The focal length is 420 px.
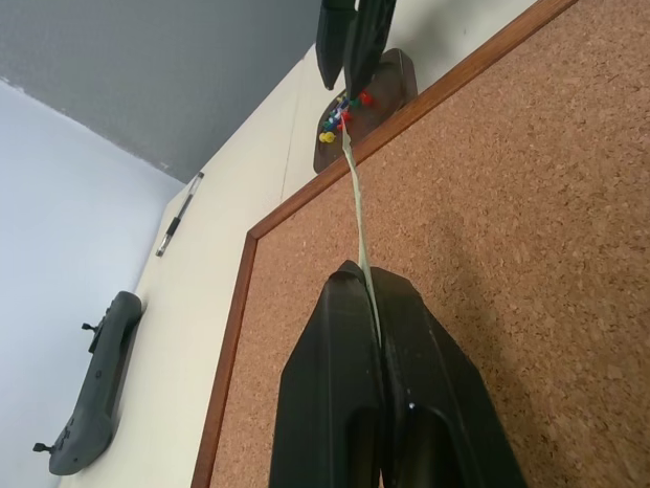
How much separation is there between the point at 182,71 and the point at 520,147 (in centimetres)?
61.3

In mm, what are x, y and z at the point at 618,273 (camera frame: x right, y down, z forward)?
(81, 8, 111)

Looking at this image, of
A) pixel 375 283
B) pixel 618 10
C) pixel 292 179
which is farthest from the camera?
pixel 292 179

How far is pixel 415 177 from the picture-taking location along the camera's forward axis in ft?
0.661

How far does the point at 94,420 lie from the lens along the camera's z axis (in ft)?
1.349

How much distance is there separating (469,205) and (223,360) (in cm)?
18.4

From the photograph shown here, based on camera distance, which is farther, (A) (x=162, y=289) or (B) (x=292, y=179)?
(A) (x=162, y=289)

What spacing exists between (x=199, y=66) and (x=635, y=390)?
26.51 inches

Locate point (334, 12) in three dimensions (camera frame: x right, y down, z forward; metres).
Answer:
(0.006, -0.148, 0.259)

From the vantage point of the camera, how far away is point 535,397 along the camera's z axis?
0.113 metres

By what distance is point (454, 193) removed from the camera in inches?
6.90

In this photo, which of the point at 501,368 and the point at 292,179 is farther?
the point at 292,179

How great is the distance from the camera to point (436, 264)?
0.164m

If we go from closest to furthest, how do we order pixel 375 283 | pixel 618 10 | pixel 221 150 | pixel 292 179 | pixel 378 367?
pixel 378 367
pixel 375 283
pixel 618 10
pixel 292 179
pixel 221 150

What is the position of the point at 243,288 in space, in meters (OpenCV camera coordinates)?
(-0.059, 0.032, 0.297)

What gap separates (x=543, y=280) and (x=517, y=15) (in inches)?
6.09

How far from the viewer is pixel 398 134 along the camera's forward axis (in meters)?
0.233

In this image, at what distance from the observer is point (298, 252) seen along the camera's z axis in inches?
10.25

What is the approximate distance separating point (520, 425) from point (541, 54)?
0.150 m

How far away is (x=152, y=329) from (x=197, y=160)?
0.395 metres

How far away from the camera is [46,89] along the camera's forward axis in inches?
26.79

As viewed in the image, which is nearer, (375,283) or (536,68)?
(375,283)

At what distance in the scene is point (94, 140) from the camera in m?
0.739
